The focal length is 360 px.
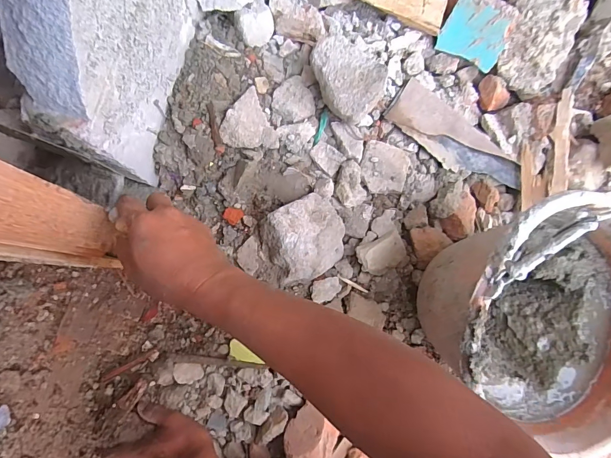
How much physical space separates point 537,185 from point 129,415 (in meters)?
0.703

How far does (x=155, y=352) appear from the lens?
1.672 ft

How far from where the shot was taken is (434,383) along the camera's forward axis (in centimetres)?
21.0

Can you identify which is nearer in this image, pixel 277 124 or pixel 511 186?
pixel 277 124

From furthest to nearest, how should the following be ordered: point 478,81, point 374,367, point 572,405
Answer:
point 478,81 > point 572,405 > point 374,367

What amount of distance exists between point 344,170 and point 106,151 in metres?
0.302

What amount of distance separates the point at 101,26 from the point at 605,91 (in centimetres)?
77.8

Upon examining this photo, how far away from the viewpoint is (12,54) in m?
0.319

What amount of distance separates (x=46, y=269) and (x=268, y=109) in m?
0.401

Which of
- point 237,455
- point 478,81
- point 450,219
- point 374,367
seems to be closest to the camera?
point 374,367

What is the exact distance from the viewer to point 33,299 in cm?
51.6

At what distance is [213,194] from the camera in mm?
513

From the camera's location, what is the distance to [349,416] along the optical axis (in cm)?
22.6

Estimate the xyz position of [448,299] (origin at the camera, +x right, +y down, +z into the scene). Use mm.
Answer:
(173, 86, 436)

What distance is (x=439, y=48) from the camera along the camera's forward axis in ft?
1.994

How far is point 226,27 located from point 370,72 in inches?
8.57

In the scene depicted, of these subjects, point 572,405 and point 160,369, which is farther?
point 160,369

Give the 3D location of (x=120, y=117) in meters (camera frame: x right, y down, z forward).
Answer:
(-0.199, -0.119, 0.394)

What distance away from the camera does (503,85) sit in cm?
61.1

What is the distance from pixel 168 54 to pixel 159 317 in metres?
0.354

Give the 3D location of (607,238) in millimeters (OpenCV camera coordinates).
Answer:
(357, 12, 429)

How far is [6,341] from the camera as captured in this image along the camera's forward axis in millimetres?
504

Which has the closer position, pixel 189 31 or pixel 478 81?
pixel 189 31
